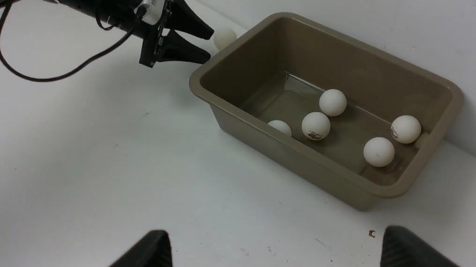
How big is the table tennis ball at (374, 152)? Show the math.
True size ≈ 3.9 cm
Edge pixels: (363, 152), (394, 152)
Size in pixels = 394 − 363 = 31 px
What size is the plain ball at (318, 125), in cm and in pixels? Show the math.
True size ≈ 4.0 cm
Edge pixels: (301, 128), (330, 124)
Size in pixels = √((330 − 301)² + (128 − 124)²) = 29 px
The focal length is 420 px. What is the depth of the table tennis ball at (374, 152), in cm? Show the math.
Distance from the camera = focal length × true size ÷ size in pixels = 420 × 3.9 ÷ 31 = 52.8 cm
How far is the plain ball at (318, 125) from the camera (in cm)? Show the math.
Distance from the camera = focal length × true size ÷ size in pixels = 420 × 4.0 ÷ 29 = 57.9 cm
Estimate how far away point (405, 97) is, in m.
0.601
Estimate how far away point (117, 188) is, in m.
0.555
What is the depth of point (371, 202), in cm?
49.6
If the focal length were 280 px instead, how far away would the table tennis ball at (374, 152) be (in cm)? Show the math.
Distance from the camera = focal length × true size ÷ size in pixels = 280 × 3.9 ÷ 31 = 35.2 cm
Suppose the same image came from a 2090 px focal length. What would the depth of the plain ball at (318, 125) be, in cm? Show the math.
Distance from the camera = focal length × true size ÷ size in pixels = 2090 × 4.0 ÷ 29 = 288.3 cm
